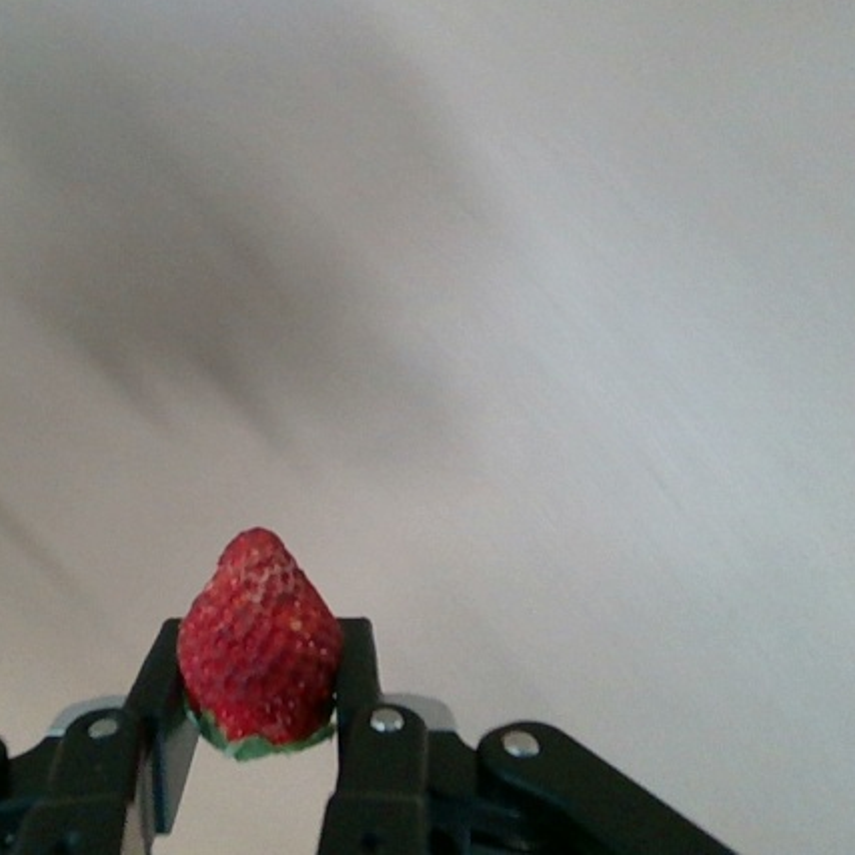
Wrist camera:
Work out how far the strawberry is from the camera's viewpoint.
5.4 inches
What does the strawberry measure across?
1.2 inches
